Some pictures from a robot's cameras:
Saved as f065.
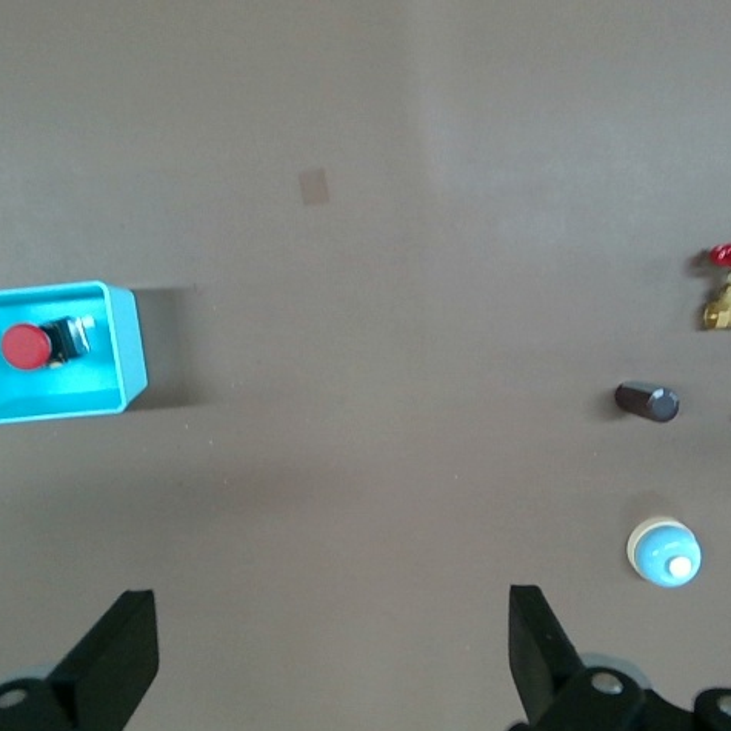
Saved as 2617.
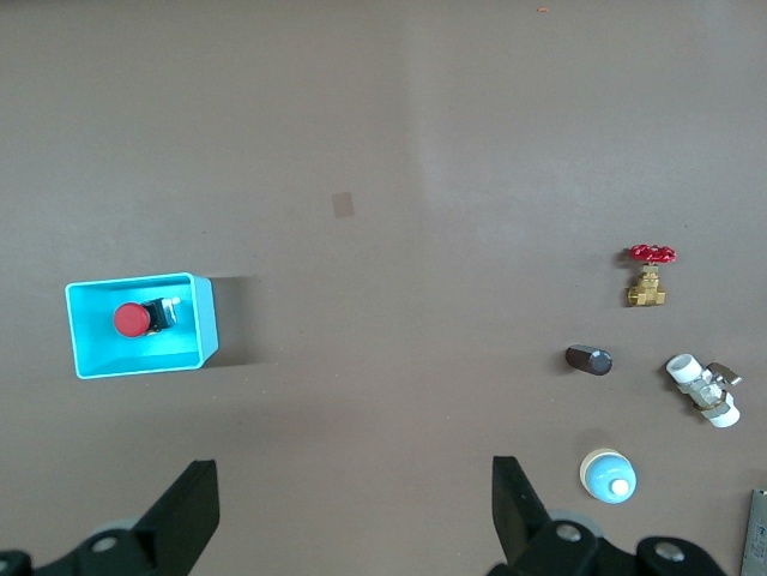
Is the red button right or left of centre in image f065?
left

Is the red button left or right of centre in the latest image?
left

